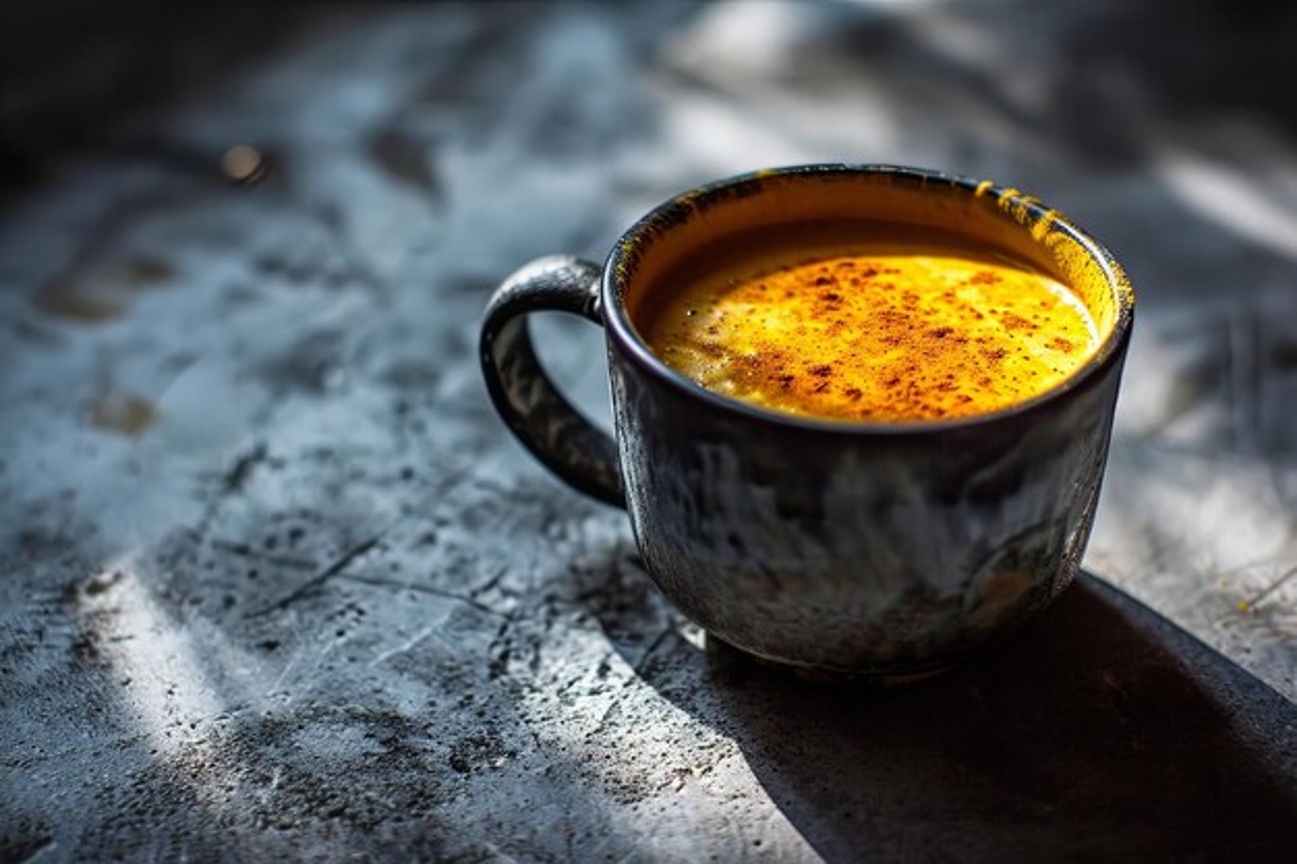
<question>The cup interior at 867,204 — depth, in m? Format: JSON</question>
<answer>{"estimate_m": 0.408}</answer>
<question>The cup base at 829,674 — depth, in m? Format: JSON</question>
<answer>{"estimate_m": 0.385}</answer>
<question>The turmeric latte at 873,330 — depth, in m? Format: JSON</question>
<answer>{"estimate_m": 0.381}</answer>
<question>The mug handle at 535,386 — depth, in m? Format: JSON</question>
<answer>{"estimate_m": 0.414}</answer>
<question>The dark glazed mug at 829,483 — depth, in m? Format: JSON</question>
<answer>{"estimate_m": 0.341}</answer>
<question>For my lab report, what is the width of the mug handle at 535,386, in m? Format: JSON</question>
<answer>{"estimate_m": 0.026}</answer>
